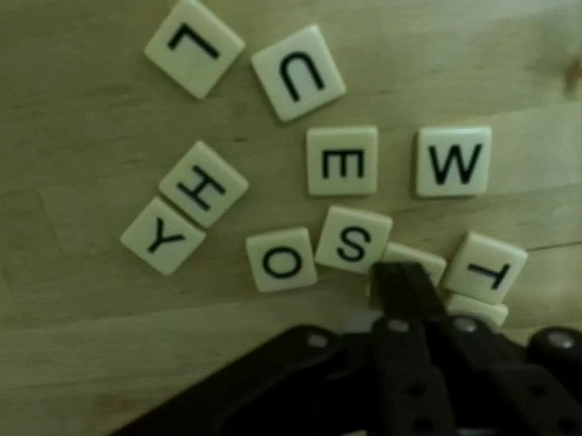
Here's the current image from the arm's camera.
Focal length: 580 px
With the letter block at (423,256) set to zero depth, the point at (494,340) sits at -4.7 cm.
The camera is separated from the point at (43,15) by 14.8 cm.
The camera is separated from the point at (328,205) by 16.6 cm.
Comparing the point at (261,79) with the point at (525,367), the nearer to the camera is the point at (525,367).
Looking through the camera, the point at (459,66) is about 14.9 cm away.
